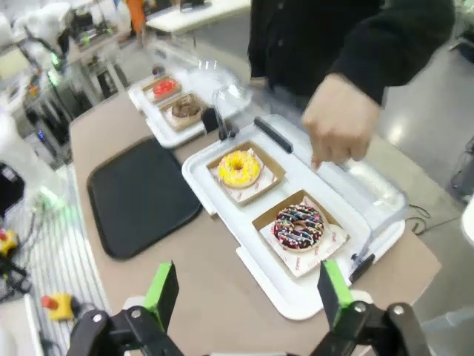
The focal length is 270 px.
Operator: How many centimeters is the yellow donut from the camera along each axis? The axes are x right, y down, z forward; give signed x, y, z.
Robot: (1.5, -3.8, 57.1)
